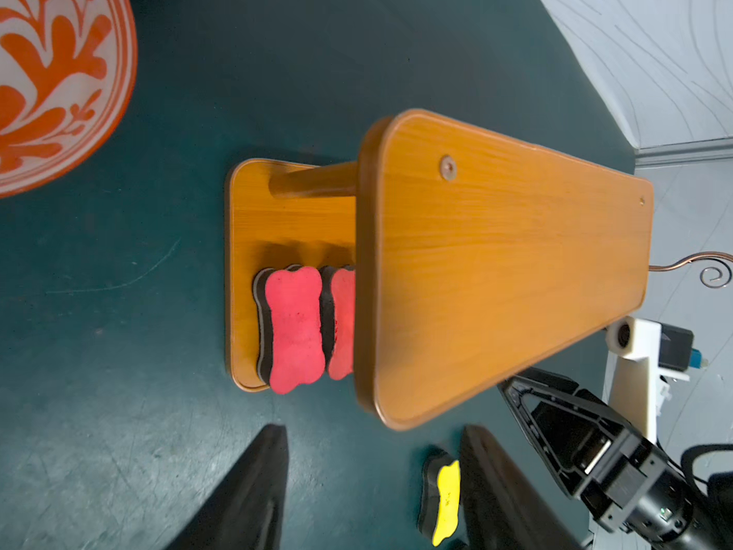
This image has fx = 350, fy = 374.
Are the jaws nearer the patterned bowl at column 8, row 26 or the red eraser at column 285, row 290?
red eraser

